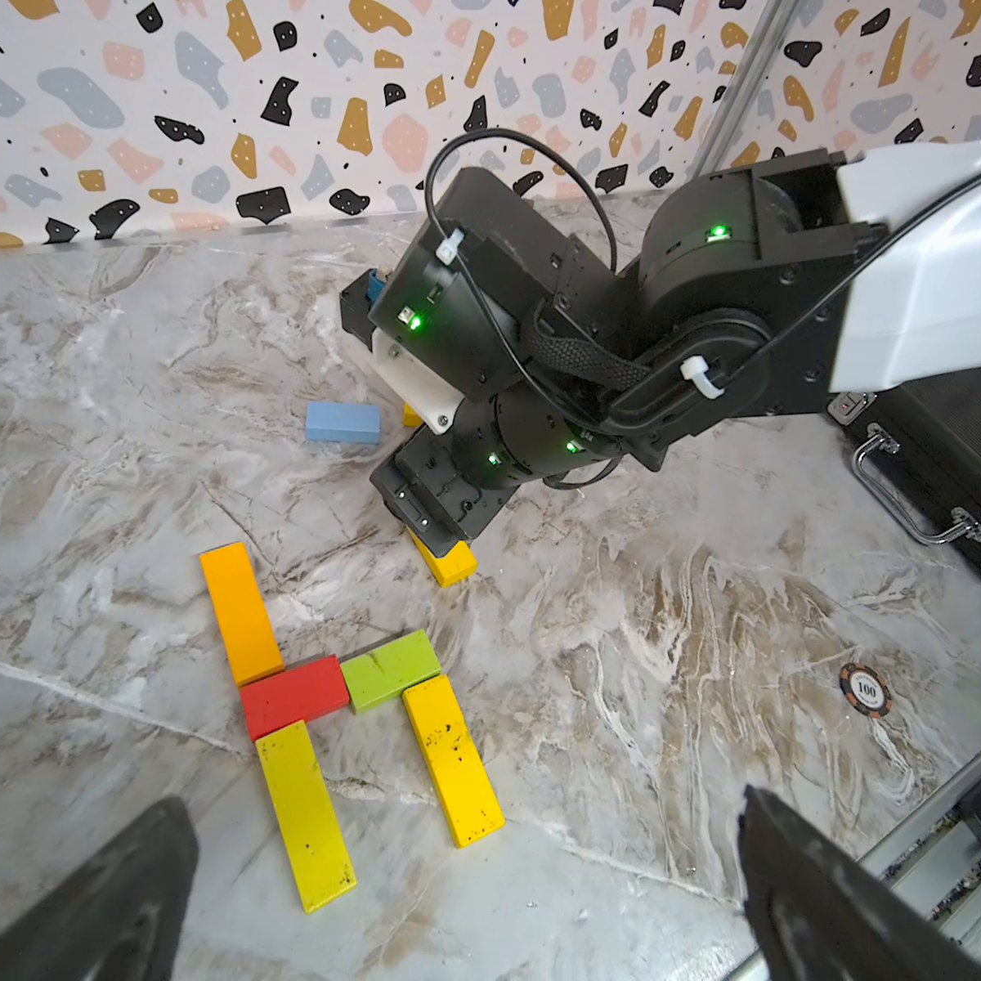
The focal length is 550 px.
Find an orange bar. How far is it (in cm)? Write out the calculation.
Pixel: (242, 611)
Opposite edges: (219, 548), (261, 678)
Span in the image = √((261 − 219)² + (678 − 548)²) = 137 px
Physical span ≈ 9.0 cm
Depth = focal length × physical span ÷ span in the image = 550 × 9.0 ÷ 137 = 36.1 cm
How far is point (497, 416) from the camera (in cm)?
26.7
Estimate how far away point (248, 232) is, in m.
0.58
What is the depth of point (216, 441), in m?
0.44
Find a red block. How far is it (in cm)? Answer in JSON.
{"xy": [293, 694], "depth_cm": 33.5}
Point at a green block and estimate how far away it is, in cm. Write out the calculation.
Pixel: (390, 669)
Opposite edges: (348, 689), (434, 651)
Span in the image = √((434 − 348)² + (689 − 651)²) = 94 px
Physical span ≈ 5.9 cm
Depth = focal length × physical span ÷ span in the image = 550 × 5.9 ÷ 94 = 34.5 cm
